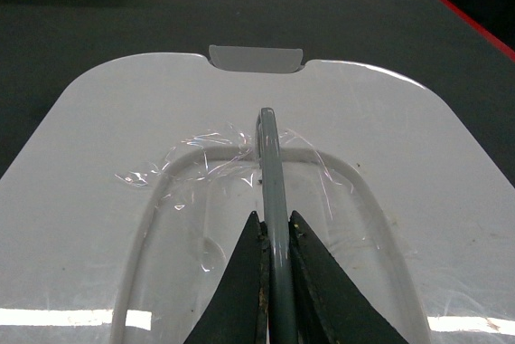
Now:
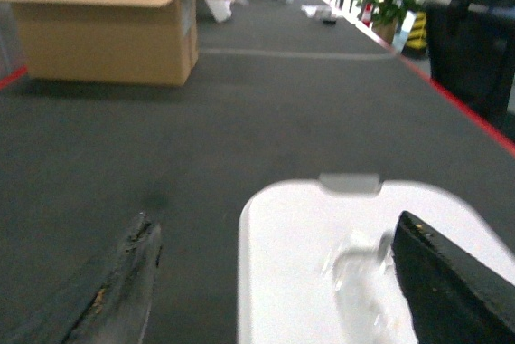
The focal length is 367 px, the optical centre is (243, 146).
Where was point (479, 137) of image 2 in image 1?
[480, 47]
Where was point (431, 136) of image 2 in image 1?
[421, 45]
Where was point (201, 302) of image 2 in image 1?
hidden
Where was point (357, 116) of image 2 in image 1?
[333, 23]
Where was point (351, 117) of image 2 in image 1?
[325, 24]
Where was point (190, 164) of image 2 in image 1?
hidden
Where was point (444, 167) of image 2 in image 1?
[430, 80]
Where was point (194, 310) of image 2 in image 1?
hidden
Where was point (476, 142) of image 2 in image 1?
[476, 53]
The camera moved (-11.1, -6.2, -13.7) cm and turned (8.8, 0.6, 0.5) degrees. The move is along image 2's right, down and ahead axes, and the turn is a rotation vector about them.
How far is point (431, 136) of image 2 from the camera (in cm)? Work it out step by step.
Match in image 1: (421, 45)
Lens distortion: small
With the camera's turn undone = (421, 45) rotated by (-8.8, -0.6, -0.5) degrees = (410, 102)
Disparity in y = 102 - 136 = -34 px
Pixels from centre = 102 - 146 = -44 px
Depth = (focal length · move down - pixels from centre · move ahead) / disparity = (367 · (-6.2) - (-44) · (-13.7)) / (-34) = (-2275.4 - 602.8) / (-34) = -2878.2 / (-34) = 84.7 cm
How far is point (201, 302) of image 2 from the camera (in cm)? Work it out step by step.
Match in image 1: hidden, so can't triangulate
Depth ≈ 44.5 cm
